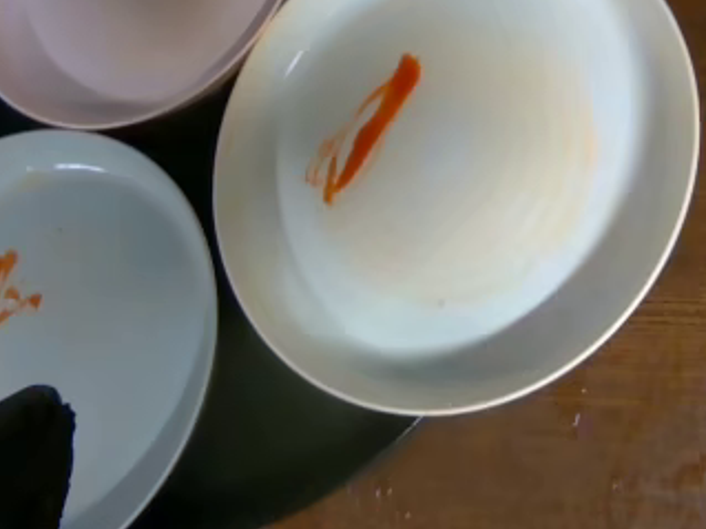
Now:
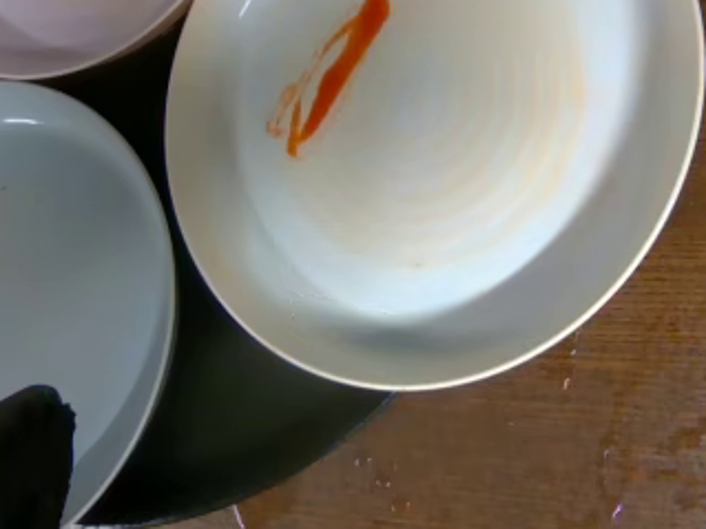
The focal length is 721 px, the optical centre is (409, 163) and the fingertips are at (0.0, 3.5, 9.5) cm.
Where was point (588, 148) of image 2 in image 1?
[596, 200]
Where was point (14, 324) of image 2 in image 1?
[62, 354]
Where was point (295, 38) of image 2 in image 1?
[334, 98]
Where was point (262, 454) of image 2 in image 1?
[287, 479]
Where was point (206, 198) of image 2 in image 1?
[249, 238]
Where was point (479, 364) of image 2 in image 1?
[494, 391]
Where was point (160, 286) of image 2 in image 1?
[201, 323]
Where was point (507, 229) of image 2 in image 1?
[522, 271]
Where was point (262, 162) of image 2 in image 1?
[300, 209]
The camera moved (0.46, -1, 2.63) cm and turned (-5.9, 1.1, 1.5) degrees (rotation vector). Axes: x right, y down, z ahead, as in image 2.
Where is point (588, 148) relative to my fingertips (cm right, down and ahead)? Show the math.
In image 1: (596, 200)
Lens distortion: small
Corrected for the turn = (596, 200) rotated by (5.9, -1.1, -1.5) degrees = (581, 121)
Parallax in y = 121 - 148 = -27 px
Pixels from centre = 121 - 163 = -42 px
Depth = (focal length × move down - pixels from centre × move ahead) / parallax = (721 × (-1) - (-42) × 2.63) / (-27) = (-721 - (-110.46)) / (-27) = -610.54 / (-27) = 22.6 cm
Right of the camera = (x - centre x) × depth / focal length = (588 - 409) × 22.6 / 721 = 5.6 cm
Down from the camera = (y - centre y) × depth / focal length = (148 - 163) × 22.6 / 721 = -0.5 cm
From the fingertips = (right, down, depth) - fingertips = (5.6, -0.5, 22.6) - (0.0, 3.5, 9.5) = (5.6, -4.0, 13.1) cm
Between the fingers? no
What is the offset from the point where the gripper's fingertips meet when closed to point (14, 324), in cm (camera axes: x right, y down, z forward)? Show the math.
In image 1: (62, 354)
Lens distortion: small
Corrected for the turn = (62, 354) rotated by (5.9, -1.1, -1.5) degrees = (57, 287)
Parallax in x = 57 - 14 = 43 px
Pixels from centre = 57 - 409 = -352 px
Depth = (focal length × move right - pixels from centre × move ahead) / parallax = (721 × 0.46 - (-352) × 2.63) / 43 = (331.66 - (-925.76)) / 43 = 1257.42 / 43 = 29.2 cm
Right of the camera ≈ -16.1 cm
Down from the camera ≈ 6.6 cm
From the fingertips = (right, down, depth) - fingertips = (-16.1, 6.6, 29.2) - (0.0, 3.5, 9.5) = (-16.1, 3.1, 19.7) cm
Between the fingers? no
